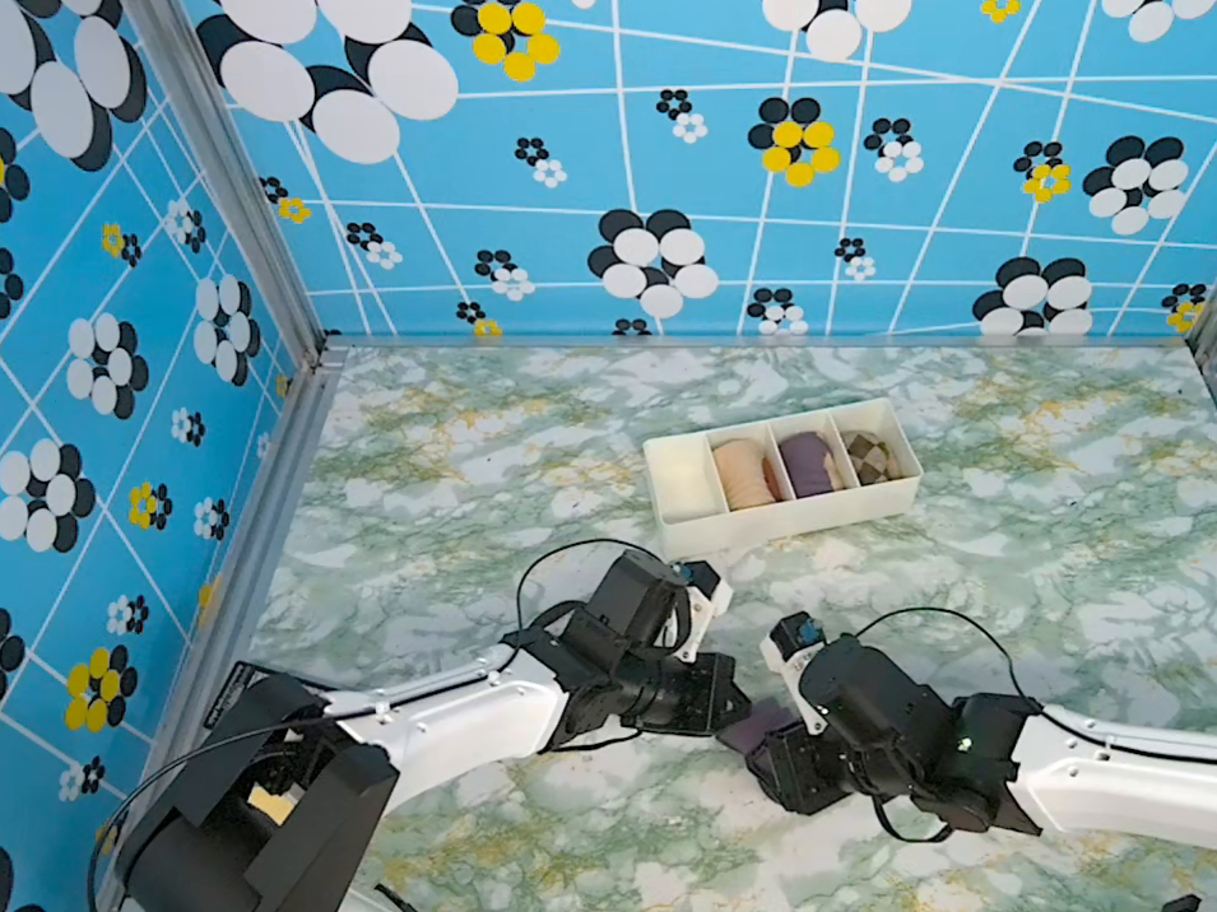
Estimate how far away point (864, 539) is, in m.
1.039
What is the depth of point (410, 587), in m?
1.001
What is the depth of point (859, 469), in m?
1.032
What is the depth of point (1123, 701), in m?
0.919
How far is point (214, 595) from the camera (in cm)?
104.9
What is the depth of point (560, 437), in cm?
113.3
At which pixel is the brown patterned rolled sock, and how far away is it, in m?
(872, 463), 1.039 m
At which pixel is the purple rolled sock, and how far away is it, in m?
(804, 455), 1.048 m
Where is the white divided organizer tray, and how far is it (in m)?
(723, 483), 1.004 m
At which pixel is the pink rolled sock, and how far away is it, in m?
(749, 480), 1.017 m
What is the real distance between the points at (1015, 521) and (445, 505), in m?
0.642
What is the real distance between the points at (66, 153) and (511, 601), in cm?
57.3
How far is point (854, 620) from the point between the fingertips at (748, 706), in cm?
17.0
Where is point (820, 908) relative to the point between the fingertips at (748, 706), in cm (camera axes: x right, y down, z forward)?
5.8, 15.6, -5.8
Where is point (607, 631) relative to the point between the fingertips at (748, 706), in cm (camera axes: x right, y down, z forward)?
-11.5, -10.3, -15.7
